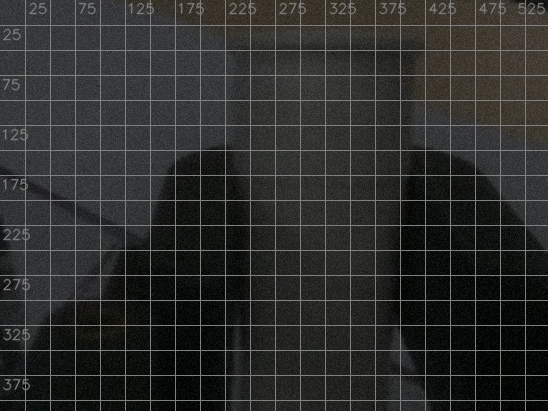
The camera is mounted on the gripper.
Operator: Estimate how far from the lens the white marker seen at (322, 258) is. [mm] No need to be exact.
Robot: 80 millimetres
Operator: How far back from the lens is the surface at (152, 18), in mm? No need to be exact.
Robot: 337 millimetres
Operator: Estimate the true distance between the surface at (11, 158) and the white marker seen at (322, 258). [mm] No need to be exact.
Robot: 243 millimetres
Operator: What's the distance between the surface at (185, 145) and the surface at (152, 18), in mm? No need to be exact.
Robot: 82 millimetres
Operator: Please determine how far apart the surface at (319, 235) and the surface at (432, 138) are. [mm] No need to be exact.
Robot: 216 millimetres
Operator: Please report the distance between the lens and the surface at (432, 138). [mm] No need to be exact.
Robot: 285 millimetres
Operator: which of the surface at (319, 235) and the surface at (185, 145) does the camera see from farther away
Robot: The surface at (185, 145)
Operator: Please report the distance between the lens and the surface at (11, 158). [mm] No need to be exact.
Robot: 294 millimetres
